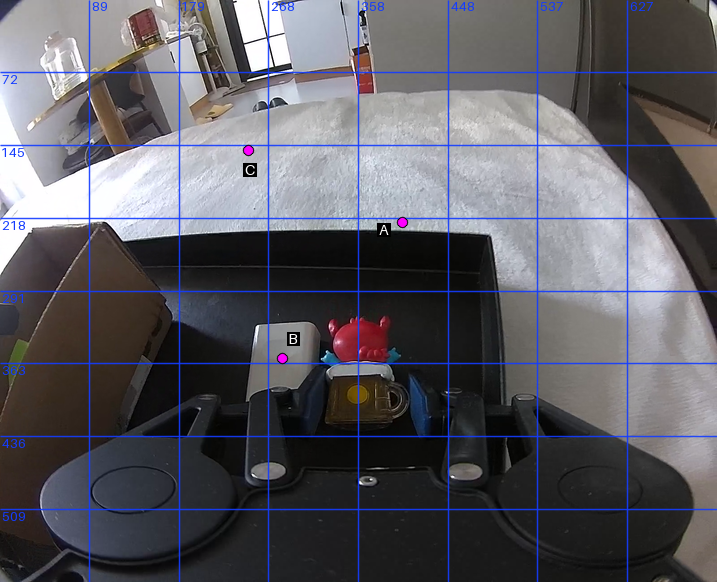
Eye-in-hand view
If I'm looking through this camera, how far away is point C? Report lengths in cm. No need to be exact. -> about 43 centimetres
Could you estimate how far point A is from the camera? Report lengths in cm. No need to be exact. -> about 27 centimetres
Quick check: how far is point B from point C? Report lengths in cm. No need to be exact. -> about 37 centimetres
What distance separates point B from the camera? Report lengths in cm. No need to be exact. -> about 17 centimetres
